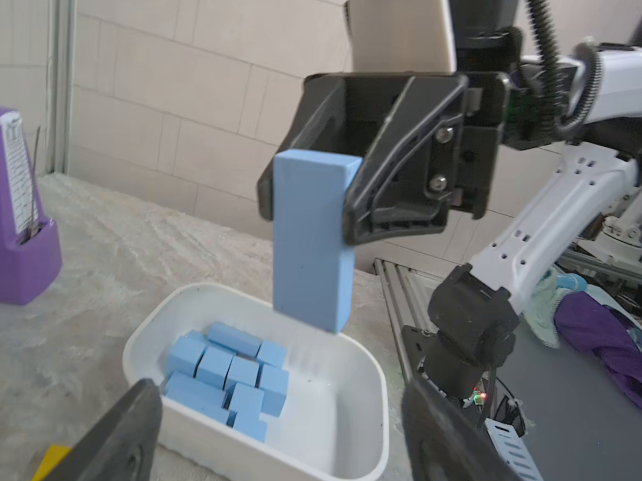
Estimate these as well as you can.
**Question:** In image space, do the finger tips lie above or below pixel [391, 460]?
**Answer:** Above.

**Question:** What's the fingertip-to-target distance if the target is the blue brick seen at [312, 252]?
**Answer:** 0.048 meters.

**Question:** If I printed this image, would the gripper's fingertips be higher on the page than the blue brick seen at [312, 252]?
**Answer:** No.

